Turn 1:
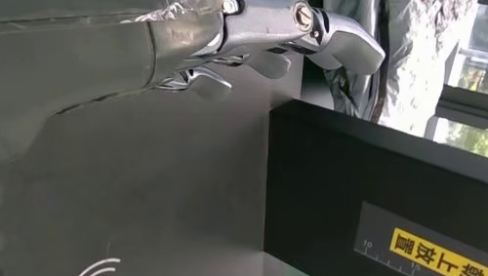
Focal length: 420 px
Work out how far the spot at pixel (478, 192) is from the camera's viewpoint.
25.8 cm from the camera.
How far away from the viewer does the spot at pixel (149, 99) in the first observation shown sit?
Somewhere near 25.2 cm.
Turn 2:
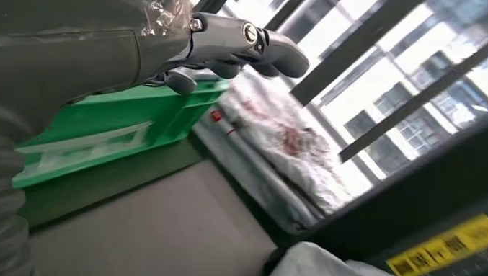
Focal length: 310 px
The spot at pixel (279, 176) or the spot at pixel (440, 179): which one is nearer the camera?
That's the spot at pixel (440, 179).
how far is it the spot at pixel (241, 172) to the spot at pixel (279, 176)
Just about 6.1 cm.
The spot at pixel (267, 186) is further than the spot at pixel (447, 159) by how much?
I'd say 22.2 cm.
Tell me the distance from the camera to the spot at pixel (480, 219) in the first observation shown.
26.3 cm from the camera.
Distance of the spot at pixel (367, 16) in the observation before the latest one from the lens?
39.8 cm, roughly.
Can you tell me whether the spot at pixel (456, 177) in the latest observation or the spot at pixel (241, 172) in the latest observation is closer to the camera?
The spot at pixel (456, 177) in the latest observation is closer.
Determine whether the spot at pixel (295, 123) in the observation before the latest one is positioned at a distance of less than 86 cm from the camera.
Yep.
